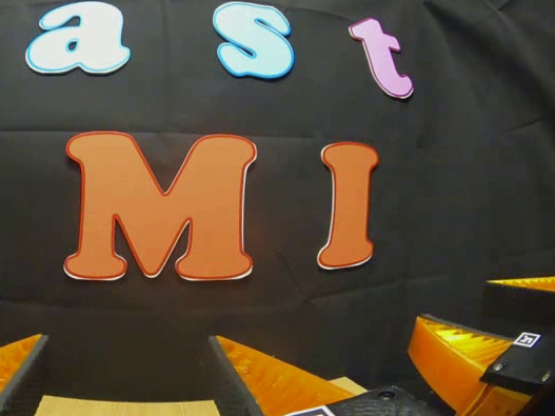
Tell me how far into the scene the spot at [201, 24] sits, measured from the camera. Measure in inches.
The camera is 26.3 in from the spot at [201, 24].
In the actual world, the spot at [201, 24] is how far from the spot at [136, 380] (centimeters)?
That's roughly 94.7 cm.
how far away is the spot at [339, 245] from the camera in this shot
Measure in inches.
I'd say 30.0 in.
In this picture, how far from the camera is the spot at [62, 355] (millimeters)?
I'd estimate 564 mm.
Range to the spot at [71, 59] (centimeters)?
56.7 cm or so.
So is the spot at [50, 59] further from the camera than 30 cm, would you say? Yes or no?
yes
